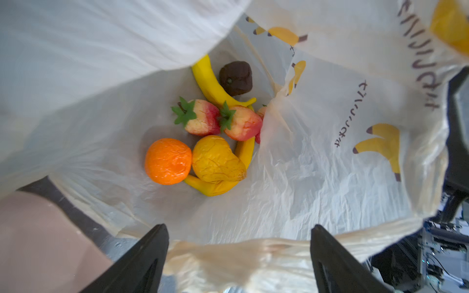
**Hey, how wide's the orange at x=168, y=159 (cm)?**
5.7 cm.

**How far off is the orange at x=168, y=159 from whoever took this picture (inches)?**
8.4 in.

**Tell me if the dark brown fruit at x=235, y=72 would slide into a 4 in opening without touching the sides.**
Yes.

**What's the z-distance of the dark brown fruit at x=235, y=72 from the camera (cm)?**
26.5 cm.

